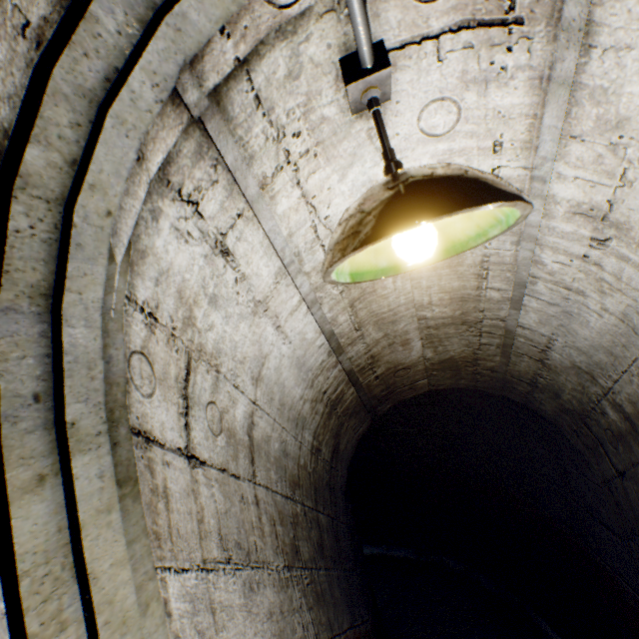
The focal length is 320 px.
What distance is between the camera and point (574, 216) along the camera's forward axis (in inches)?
40.6

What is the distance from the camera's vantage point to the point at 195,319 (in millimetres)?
1002

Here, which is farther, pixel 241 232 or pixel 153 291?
pixel 241 232

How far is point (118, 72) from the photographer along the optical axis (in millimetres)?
608

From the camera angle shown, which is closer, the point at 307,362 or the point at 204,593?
the point at 204,593

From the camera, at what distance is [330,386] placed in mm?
1756

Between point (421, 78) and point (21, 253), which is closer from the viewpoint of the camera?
point (21, 253)

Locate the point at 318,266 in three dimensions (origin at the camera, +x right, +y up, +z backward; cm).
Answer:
(-1, 20, -122)

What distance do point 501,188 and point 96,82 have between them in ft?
2.52

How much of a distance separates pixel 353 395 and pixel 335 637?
1.24 metres

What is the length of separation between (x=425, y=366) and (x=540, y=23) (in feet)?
5.31

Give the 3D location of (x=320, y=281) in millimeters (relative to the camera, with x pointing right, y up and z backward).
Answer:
(6, 154, -1277)

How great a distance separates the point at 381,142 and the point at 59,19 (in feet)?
2.18

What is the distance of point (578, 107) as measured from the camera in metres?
0.82

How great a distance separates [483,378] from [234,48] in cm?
208

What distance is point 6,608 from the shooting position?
0.52m

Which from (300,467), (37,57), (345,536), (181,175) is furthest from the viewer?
(345,536)

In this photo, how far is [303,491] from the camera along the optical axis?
171 cm

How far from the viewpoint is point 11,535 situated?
521 mm

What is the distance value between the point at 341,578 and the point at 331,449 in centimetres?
79

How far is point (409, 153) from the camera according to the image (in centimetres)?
98

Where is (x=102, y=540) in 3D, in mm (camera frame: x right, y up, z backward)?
(-427, -435, -628)

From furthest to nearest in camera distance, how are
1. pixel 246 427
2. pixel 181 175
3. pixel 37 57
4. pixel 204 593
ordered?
pixel 246 427, pixel 204 593, pixel 181 175, pixel 37 57
